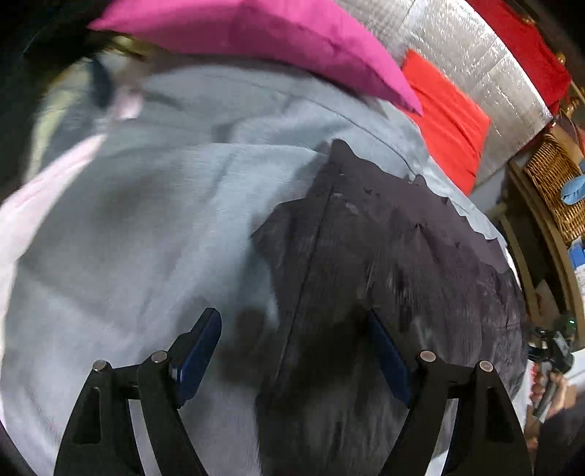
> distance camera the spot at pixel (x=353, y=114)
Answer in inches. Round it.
11
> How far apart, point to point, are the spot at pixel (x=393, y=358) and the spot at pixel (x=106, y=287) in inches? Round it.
7
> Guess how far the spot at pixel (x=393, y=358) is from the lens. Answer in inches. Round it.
3
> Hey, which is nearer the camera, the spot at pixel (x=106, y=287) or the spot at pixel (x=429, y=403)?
spot at pixel (x=429, y=403)
